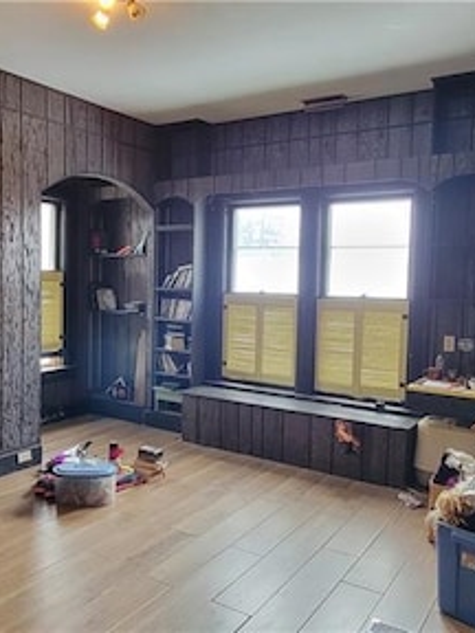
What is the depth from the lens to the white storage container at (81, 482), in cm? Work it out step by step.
Edges: (53, 482), (116, 482)
True size across the view: about 36.5 cm
Size in pixels = 116 - 53 = 63 px
Focal length: about 610 px
Depth = focal length * true size / size in pixels = 610 * 36.5 / 63 = 353.4 cm
